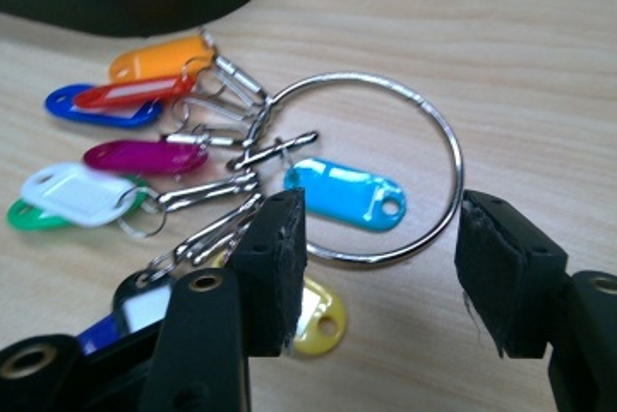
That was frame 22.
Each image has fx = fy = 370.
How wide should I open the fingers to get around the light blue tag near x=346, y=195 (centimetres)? 2.1
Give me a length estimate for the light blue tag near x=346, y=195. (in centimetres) 4.8
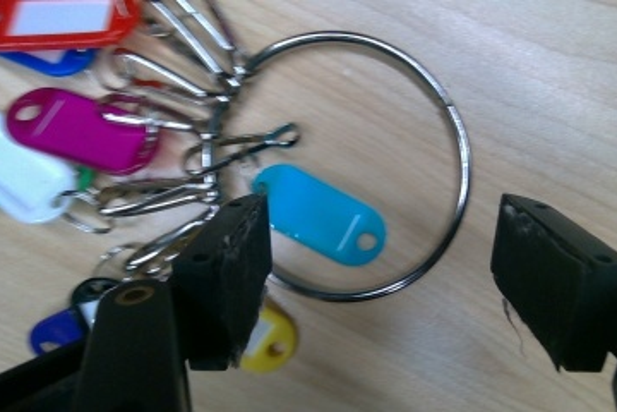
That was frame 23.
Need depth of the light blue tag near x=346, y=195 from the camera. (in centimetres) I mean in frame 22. 14.2
